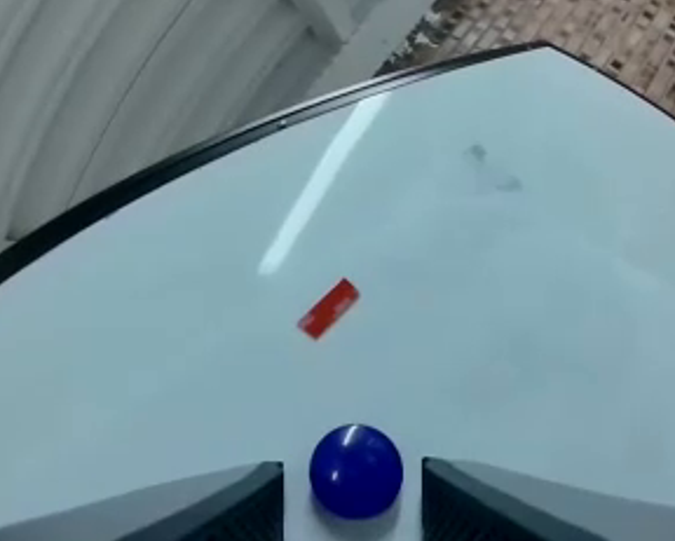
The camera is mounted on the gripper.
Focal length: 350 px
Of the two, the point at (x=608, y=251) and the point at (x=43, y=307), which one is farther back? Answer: The point at (x=608, y=251).
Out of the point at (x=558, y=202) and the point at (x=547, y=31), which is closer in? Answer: The point at (x=558, y=202).
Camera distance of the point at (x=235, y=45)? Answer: About 134.2 cm.
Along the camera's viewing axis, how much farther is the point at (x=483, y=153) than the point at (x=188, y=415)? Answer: About 11.4 cm.
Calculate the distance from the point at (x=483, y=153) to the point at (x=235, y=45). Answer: About 151.4 cm.
